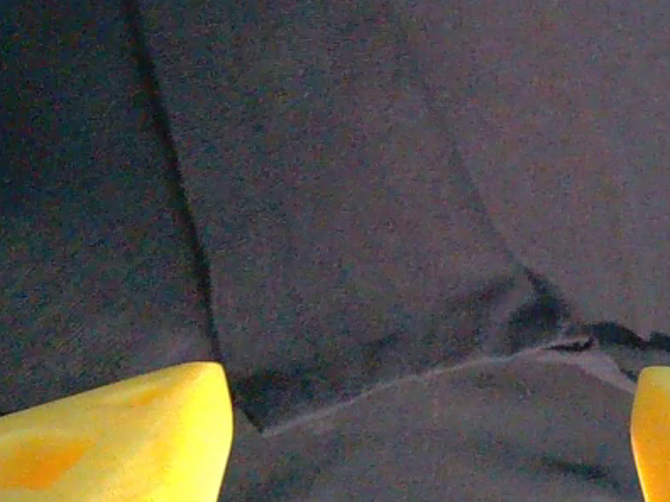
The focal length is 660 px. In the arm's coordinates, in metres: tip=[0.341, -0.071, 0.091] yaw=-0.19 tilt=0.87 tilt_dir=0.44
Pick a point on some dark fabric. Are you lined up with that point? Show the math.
Dark fabric: at (39, 281)
Where the gripper would land if lowered straight down: (195, 305)
Gap right in the image ≈ -0.031 m
Gap up in the image ≈ 0.009 m
Image right, in the arm's axes = (cos(yaw), sin(yaw)) = (cos(-0.19), sin(-0.19)) = (0.982, -0.189)
Image up, in the arm's axes = (-sin(yaw), cos(yaw)) = (0.189, 0.982)
Move = gap right × image right + gap up × image up = -0.031 × (0.982, -0.189) + 0.009 × (0.189, 0.982) = (-0.029, 0.015) m
New position = tip + move = (0.341, -0.071) + (-0.029, 0.015) = (0.312, -0.056) m
Distance to move = √((-0.029)² + 0.015²) = 0.033 m
Lined up (within 0.02 m)? 0.033 ≥ 0.02, so no
